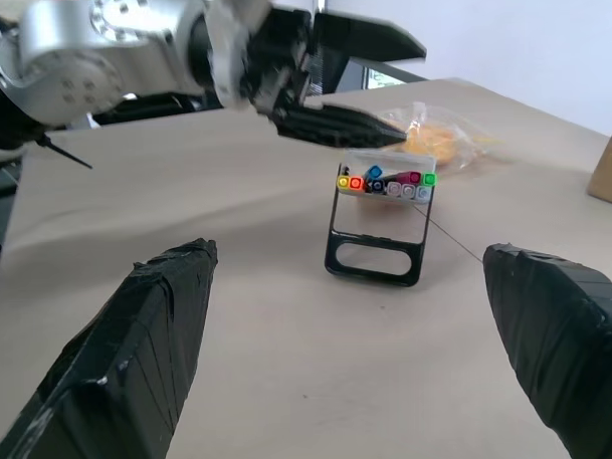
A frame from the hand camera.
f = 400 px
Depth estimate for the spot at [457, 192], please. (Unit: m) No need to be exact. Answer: 0.44 meters.
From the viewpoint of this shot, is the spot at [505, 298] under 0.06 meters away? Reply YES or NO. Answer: NO.
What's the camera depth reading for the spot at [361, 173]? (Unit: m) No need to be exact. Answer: 0.30 meters.
